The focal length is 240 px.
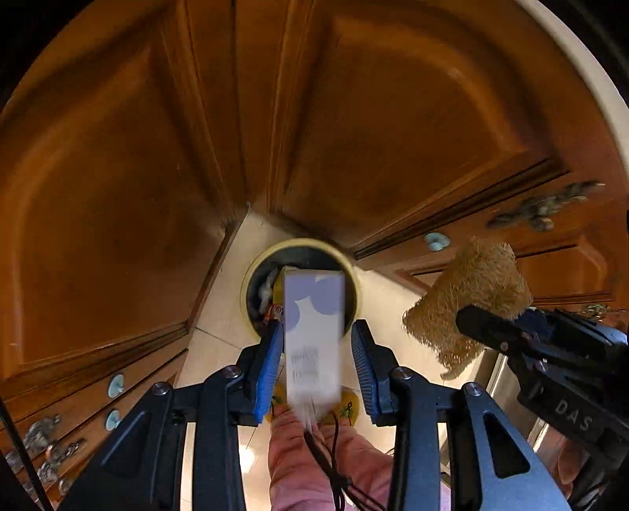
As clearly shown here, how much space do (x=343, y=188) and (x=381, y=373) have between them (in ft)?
0.992

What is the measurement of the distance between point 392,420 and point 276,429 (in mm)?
601

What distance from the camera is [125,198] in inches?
5.64

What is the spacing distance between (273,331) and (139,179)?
0.534ft

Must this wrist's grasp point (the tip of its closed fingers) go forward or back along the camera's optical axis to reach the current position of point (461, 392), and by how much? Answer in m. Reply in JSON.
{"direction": "back", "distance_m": 0.066}

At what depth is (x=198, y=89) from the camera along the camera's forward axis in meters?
0.151

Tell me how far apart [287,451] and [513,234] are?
23.40 inches

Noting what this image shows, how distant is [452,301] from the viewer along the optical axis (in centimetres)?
13.0

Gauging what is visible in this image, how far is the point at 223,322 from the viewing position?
0.626 meters

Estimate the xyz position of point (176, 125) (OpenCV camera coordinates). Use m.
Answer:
(-0.117, -0.121, 0.159)

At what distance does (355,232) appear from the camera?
18.77 inches

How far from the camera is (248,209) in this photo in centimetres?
63.9

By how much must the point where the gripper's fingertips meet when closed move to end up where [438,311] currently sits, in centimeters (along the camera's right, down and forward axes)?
(8.0, -0.6, 0.8)

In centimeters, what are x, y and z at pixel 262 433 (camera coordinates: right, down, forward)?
(-15.3, 50.1, 59.3)

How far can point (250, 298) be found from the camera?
48.9cm

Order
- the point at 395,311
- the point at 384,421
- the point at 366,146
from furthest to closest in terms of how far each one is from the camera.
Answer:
the point at 395,311 > the point at 366,146 > the point at 384,421

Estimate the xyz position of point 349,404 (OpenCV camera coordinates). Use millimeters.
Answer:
(105, 400, 620)

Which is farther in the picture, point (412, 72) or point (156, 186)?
point (156, 186)

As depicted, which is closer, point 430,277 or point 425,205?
point 425,205

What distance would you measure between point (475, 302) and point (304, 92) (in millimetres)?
225

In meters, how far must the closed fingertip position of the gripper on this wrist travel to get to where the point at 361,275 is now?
0.593

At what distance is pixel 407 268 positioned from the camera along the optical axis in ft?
1.885

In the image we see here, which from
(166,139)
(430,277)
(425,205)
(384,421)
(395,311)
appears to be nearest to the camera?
(384,421)

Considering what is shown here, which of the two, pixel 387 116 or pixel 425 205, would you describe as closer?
pixel 387 116

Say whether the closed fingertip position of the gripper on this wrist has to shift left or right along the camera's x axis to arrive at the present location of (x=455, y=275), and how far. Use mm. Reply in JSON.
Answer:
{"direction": "right", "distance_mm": 87}

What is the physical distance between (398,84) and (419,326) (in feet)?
0.587

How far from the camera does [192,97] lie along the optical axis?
0.499 feet
